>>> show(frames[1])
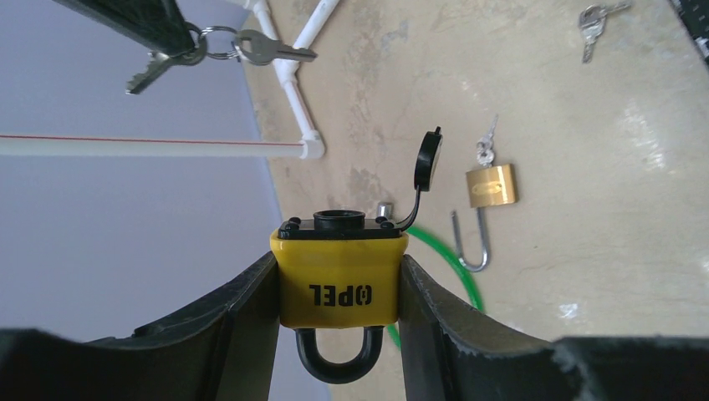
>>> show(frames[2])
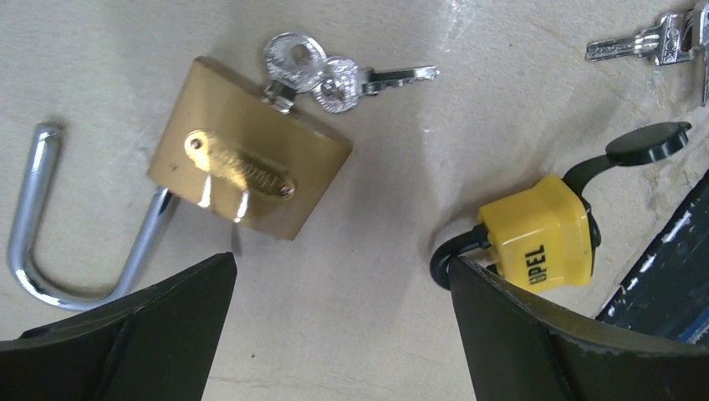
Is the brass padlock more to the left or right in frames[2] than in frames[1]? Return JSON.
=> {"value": "left"}
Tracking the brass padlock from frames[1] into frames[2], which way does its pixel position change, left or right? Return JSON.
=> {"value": "left"}
